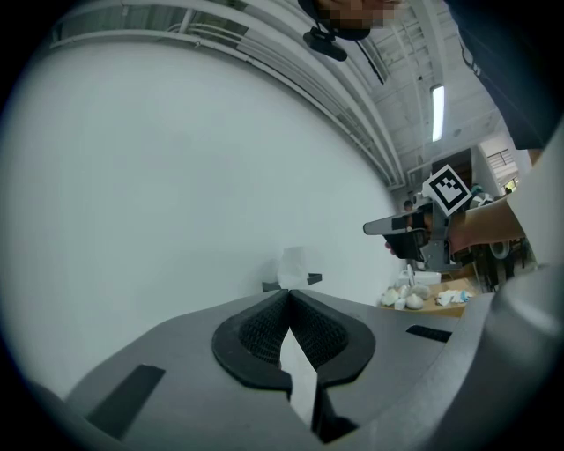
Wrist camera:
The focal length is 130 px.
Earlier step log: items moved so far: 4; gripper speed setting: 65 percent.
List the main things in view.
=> Gripper jaws, grey surface, whitish object, white wall, person's arm, handheld device with square marker, ceiling light, pipes, cluttered background items
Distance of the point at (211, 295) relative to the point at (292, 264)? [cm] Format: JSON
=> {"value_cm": 22.6}
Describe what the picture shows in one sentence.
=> A fisheye view from a gripper shows its dark jaws over a grey surface with a whitish object ahead near a plain white wall, while a person at the right holds another gripper device with a black-and-white square marker.
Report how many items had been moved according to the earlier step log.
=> The log says 4 items had been moved.
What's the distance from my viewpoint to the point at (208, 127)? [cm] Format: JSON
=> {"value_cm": 37.0}
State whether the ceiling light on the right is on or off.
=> The ceiling light is on.
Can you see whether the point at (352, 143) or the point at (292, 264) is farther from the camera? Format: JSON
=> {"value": "point at (352, 143)"}
